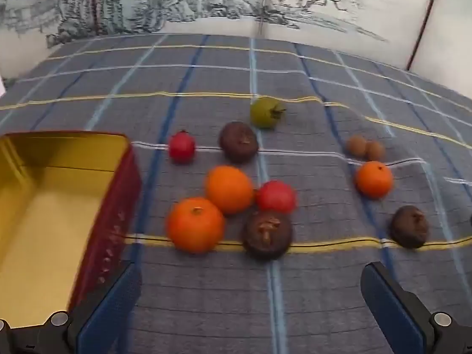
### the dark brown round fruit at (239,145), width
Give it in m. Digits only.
0.039

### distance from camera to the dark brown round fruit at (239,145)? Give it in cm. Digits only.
26.3

